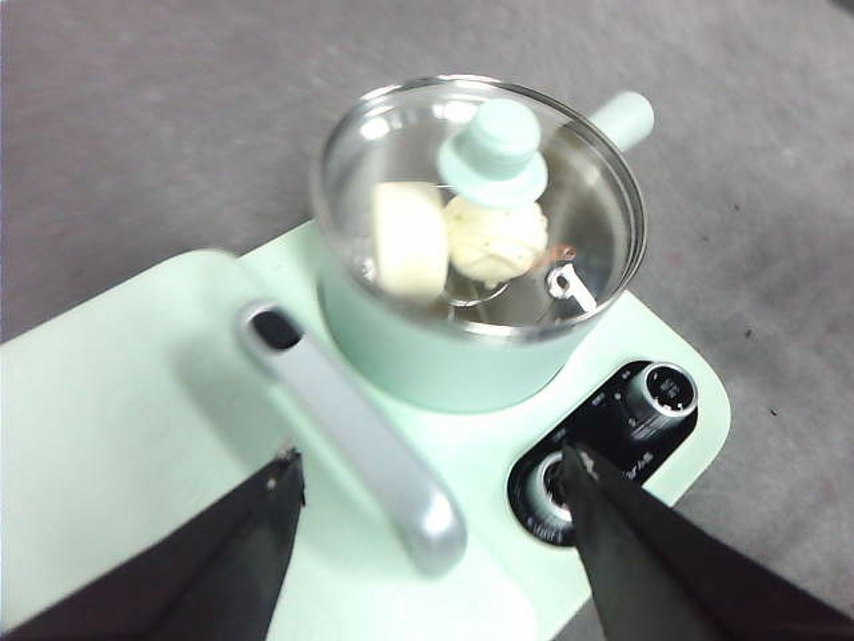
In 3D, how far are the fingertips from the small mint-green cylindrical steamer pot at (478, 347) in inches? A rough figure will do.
5
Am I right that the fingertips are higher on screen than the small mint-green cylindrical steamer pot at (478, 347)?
no
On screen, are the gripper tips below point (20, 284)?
yes
